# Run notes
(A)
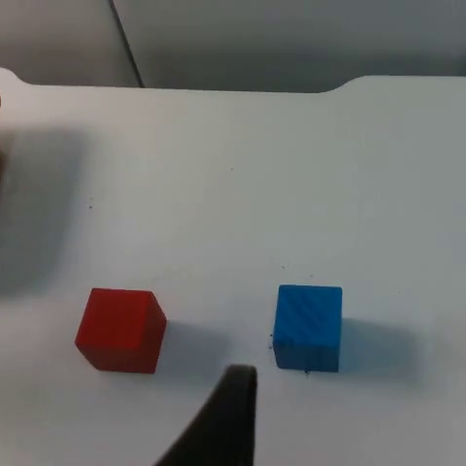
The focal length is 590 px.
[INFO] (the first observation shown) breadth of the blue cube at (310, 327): 5 cm
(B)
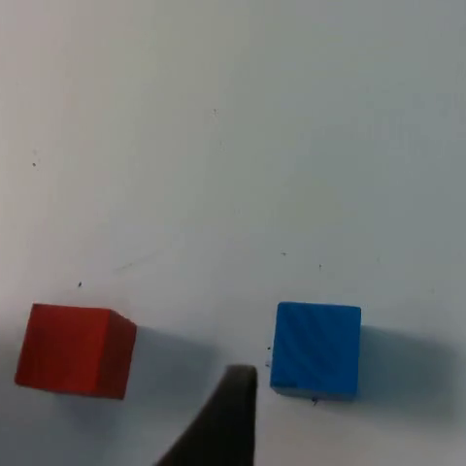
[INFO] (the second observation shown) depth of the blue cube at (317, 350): 33 cm
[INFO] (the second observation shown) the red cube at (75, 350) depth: 35 cm
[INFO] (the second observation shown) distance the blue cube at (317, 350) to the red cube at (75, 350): 14 cm
